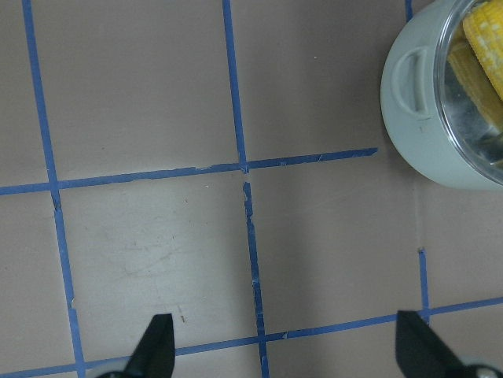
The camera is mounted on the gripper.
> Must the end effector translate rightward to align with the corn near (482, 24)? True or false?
True
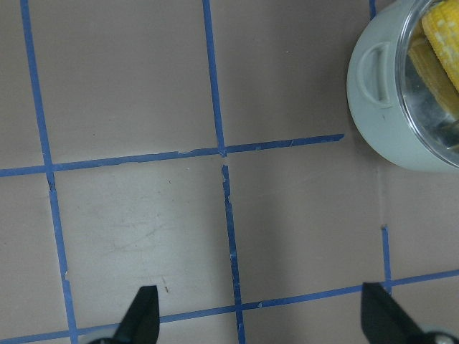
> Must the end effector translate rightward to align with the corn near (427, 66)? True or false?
True
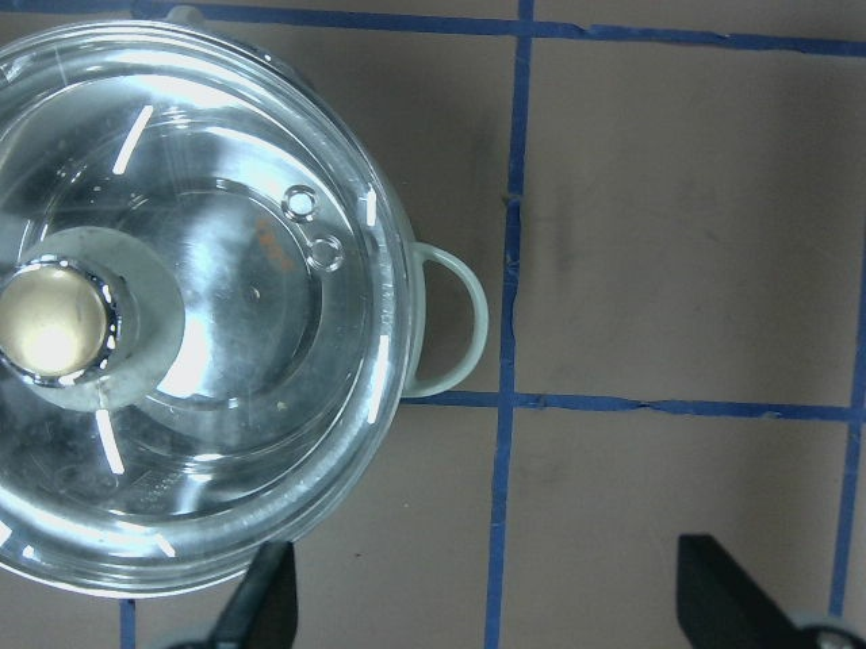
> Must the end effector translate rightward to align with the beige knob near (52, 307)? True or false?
False
